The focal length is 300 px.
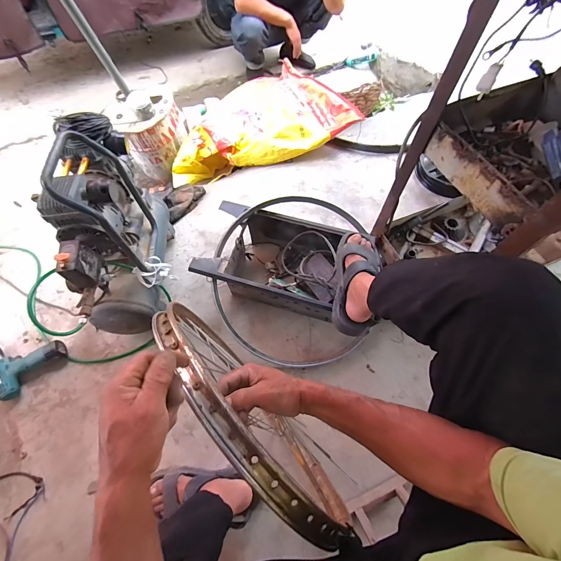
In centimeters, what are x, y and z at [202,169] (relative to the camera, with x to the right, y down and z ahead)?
(-34.8, -49.4, 134.2)

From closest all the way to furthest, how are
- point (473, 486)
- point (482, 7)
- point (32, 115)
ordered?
1. point (473, 486)
2. point (482, 7)
3. point (32, 115)

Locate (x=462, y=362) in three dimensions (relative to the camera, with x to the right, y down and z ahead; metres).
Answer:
(0.225, 0.102, 0.369)

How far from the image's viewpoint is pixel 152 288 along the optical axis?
867mm

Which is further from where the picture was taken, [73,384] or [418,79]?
[418,79]

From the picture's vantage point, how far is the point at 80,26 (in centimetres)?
103.4

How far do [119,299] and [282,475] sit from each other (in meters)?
0.630

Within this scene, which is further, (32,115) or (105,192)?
(32,115)

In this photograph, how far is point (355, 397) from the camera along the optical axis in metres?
0.399

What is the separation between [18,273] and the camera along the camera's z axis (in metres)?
1.108

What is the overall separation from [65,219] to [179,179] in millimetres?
723

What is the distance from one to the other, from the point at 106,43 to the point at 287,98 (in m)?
1.358

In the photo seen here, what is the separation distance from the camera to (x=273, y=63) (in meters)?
2.004

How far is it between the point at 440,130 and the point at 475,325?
431mm

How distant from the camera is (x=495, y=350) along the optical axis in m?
0.338

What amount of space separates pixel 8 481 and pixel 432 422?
3.365ft

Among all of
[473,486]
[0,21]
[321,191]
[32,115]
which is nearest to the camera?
[473,486]

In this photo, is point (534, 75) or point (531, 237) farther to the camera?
point (534, 75)

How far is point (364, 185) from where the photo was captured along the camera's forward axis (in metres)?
1.228

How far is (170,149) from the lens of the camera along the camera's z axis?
1346 mm

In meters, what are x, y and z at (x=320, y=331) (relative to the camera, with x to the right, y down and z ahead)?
(0.124, 0.159, 0.934)

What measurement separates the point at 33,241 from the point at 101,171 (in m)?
0.639

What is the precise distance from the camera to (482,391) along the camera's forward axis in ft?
1.169
